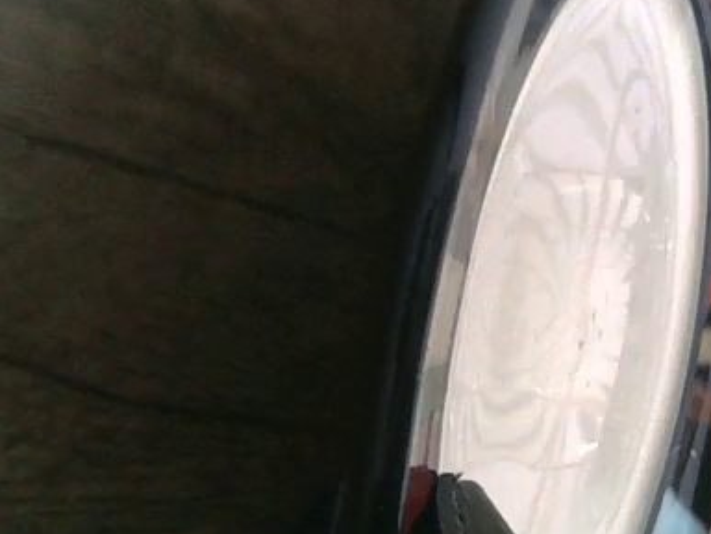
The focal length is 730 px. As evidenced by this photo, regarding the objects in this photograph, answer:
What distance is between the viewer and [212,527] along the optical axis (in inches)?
3.93

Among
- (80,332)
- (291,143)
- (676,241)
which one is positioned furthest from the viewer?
(676,241)

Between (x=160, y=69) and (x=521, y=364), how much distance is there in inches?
3.50

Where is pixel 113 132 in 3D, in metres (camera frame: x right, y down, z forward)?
(-0.027, -0.015, 0.082)

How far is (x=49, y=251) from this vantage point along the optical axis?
7.8 cm

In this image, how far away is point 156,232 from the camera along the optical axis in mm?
87

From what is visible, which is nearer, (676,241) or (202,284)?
(202,284)

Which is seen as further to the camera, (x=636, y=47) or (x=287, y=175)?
(x=636, y=47)

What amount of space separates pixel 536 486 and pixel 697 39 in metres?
0.113

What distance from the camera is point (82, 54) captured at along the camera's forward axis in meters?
0.078

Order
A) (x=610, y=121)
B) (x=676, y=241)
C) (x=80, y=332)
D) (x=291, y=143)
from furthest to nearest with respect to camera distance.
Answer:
1. (x=676, y=241)
2. (x=610, y=121)
3. (x=291, y=143)
4. (x=80, y=332)

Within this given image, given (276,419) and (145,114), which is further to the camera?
(276,419)

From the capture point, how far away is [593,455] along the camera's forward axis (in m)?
0.171

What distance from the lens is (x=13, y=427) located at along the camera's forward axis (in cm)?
7.7

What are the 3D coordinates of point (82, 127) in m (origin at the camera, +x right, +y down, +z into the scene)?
(-0.029, -0.015, 0.079)

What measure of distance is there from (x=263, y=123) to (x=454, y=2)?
5.0cm

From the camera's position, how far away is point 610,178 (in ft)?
0.518

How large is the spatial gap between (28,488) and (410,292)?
46 mm

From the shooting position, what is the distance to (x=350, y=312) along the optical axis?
0.380 ft

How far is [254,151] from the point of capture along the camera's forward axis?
0.097 metres

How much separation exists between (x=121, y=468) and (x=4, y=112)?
4.3 cm

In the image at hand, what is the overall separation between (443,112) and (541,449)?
0.097 metres

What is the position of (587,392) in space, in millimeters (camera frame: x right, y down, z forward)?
(53, 29, 165)
